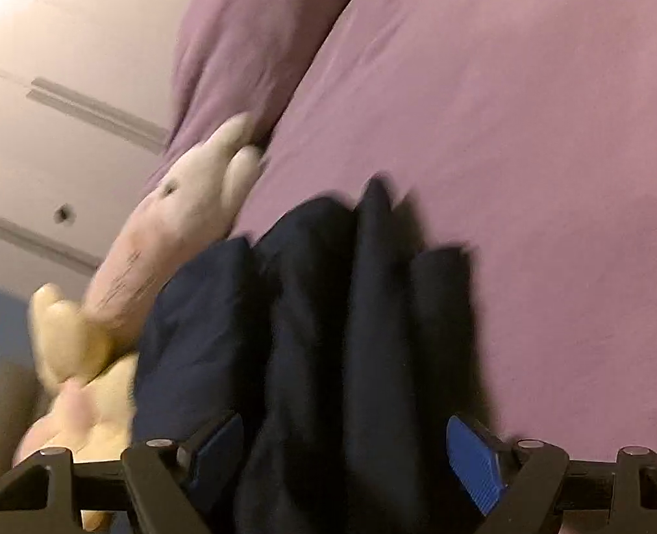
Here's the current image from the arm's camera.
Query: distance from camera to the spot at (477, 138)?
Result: About 9.9 in.
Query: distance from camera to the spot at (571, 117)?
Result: About 7.4 in.
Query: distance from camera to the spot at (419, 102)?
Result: About 12.9 in.
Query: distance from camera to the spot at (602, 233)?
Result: About 6.0 in.
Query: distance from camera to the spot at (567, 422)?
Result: About 5.2 in.
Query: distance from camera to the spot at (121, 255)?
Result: About 30.5 in.
